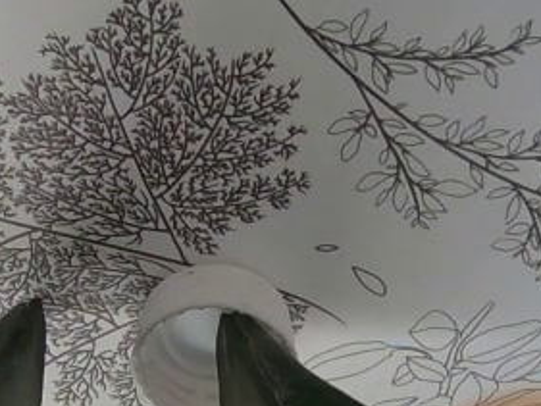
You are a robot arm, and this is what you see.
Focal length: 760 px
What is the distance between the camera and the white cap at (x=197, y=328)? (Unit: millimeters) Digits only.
152
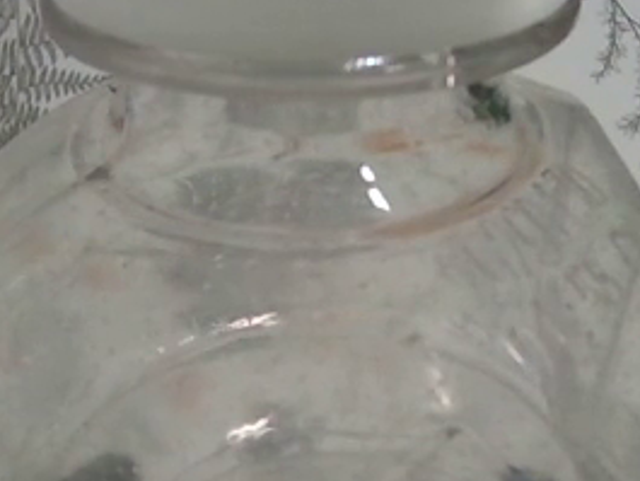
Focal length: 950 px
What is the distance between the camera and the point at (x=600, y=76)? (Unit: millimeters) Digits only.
381
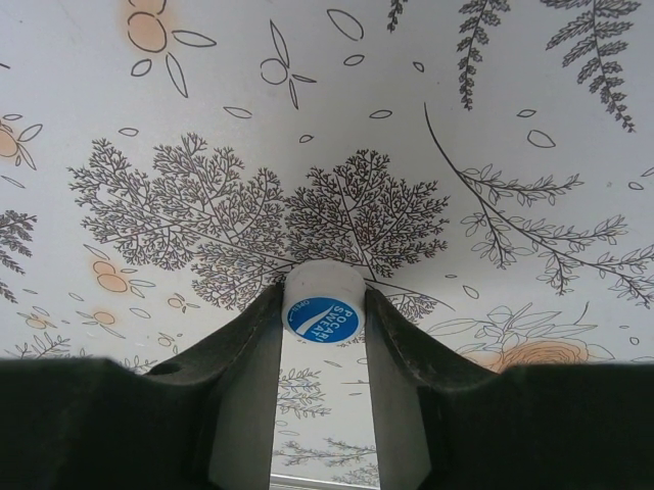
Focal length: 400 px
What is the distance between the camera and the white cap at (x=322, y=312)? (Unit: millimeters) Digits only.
137
